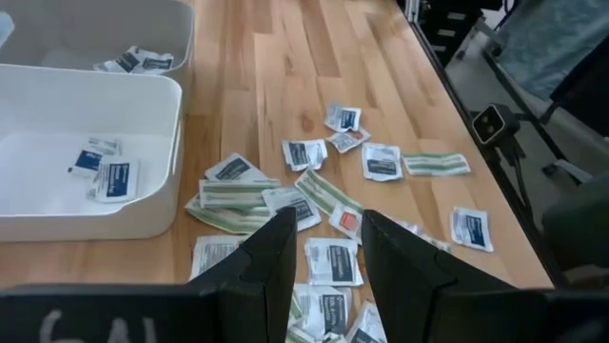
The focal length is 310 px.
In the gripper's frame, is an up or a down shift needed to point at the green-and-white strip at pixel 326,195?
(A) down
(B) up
(A) down
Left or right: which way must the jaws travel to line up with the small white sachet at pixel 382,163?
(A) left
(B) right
(B) right
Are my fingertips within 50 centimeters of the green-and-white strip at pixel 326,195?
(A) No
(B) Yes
(B) Yes
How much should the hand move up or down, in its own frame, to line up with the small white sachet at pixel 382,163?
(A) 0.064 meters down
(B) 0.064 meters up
(A) 0.064 meters down
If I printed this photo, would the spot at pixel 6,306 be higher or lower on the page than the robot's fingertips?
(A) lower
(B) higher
(A) lower
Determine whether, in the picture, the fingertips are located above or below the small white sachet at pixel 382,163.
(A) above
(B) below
(B) below
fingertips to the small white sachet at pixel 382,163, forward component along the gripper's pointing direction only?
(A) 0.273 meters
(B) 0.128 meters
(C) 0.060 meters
(A) 0.273 meters
